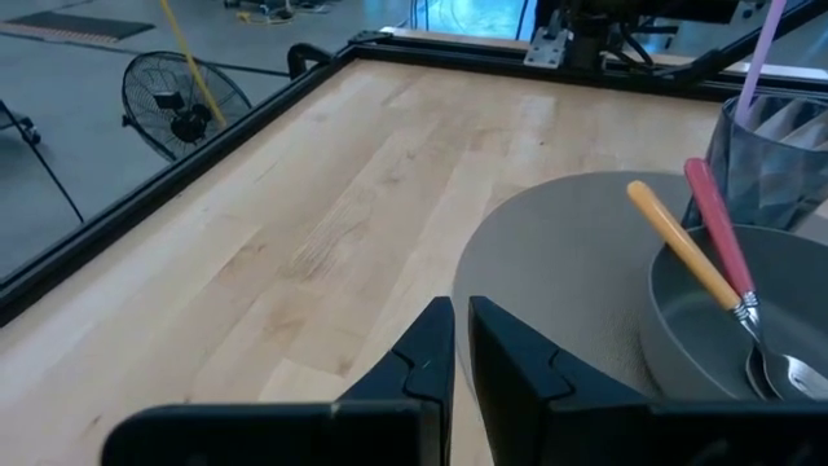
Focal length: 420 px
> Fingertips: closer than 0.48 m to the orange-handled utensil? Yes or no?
Yes.
